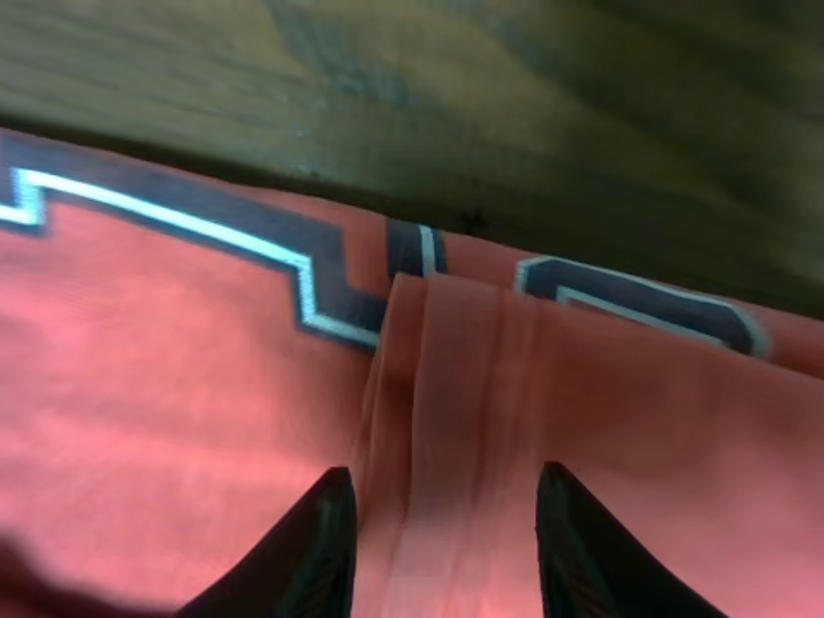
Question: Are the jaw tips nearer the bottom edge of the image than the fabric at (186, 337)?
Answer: Yes.

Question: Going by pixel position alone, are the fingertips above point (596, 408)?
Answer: No.

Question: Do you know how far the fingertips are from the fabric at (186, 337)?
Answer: 57 mm.

